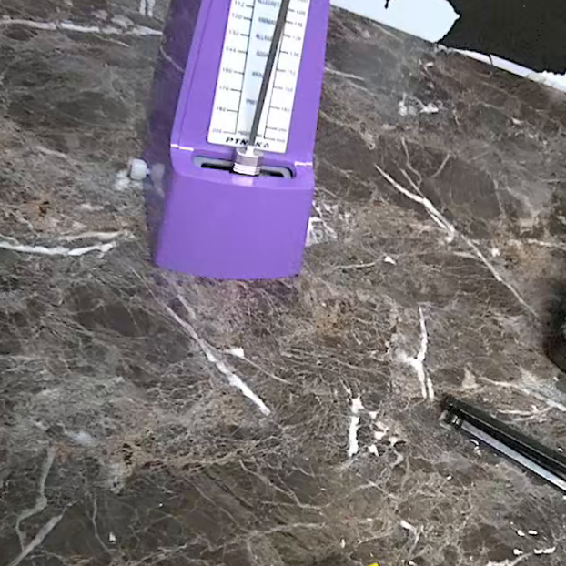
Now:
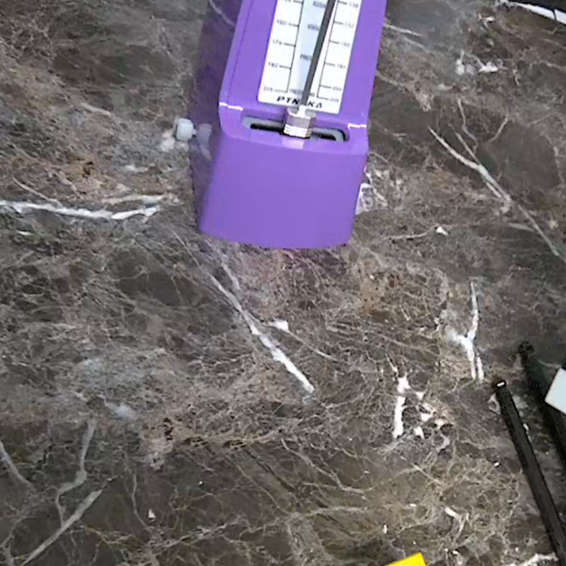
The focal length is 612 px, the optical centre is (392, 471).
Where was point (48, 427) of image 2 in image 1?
[7, 455]
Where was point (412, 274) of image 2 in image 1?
[363, 301]
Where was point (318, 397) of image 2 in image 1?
[275, 419]
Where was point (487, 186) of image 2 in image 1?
[431, 218]
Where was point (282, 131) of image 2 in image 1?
[232, 169]
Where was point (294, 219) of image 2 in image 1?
[246, 252]
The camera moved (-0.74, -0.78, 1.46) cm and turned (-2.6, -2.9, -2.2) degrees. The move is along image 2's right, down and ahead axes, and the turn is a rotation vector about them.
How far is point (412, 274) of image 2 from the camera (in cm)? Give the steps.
In image 1: (363, 301)
Lens distortion: small, but non-square pixels can throw off triangulation
Depth ≈ 38.7 cm
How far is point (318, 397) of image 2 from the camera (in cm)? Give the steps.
In image 1: (275, 419)
Lens distortion: small
Without the rotation = (275, 419) rotated by (2.6, 2.9, 2.2) degrees = (309, 388)
Disparity in x = 309 - 318 = -9 px, too small to triangulate
Depth ≈ 33.5 cm
